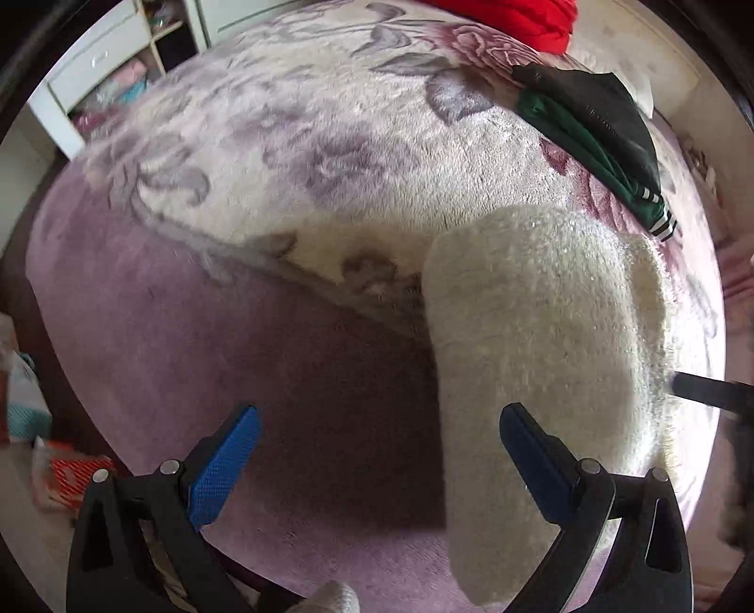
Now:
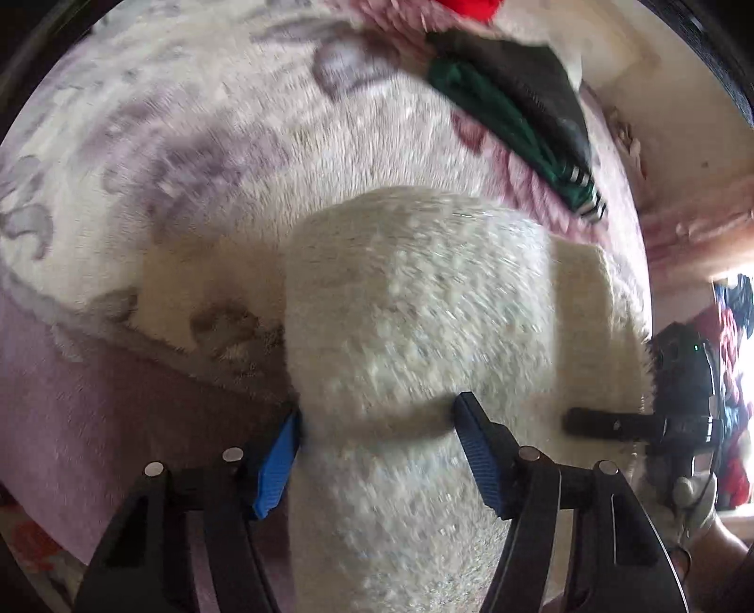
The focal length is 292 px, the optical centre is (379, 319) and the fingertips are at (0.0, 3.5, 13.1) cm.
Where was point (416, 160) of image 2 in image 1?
[515, 174]
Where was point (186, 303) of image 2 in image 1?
[338, 249]
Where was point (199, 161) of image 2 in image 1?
[348, 155]
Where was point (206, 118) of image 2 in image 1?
[348, 126]
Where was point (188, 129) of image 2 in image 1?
[334, 132]
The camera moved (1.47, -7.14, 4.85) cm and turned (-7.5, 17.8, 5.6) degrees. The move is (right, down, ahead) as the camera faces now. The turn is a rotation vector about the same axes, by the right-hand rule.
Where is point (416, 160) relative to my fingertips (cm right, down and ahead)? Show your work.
Match in image 1: (515, 174)
Lens distortion: too large to triangulate
Depth ≈ 25.7 cm
Right of the camera ≈ 3.7 cm
Down from the camera ≈ -15.7 cm
Offset = (right, down, depth) - fingertips = (3.7, -15.7, 25.7) - (0.0, 3.5, 13.1) = (3.7, -19.2, 12.6) cm
Between the fingers? no
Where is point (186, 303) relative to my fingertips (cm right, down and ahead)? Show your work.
Match in image 1: (338, 249)
Lens distortion: large, but it has little effect on this depth
With the camera's turn undone = (338, 249) rotated by (7.5, -17.8, -5.6) degrees = (224, 207)
Shift in y = 207 - 303 = -96 px
Pixels from centre = 207 - 319 = -112 px
Depth = (focal length · move down - pixels from centre · move ahead) / shift = (292 · (-7.14) - (-112) · 4.85) / (-96) = (-2084.88 - (-543.2)) / (-96) = -1541.68 / (-96) = 16.1 cm
Right of the camera ≈ -12.7 cm
Down from the camera ≈ -1.0 cm
Offset = (right, down, depth) - fingertips = (-12.7, -1.0, 16.1) - (0.0, 3.5, 13.1) = (-12.7, -4.5, 3.0) cm
Between the fingers? no
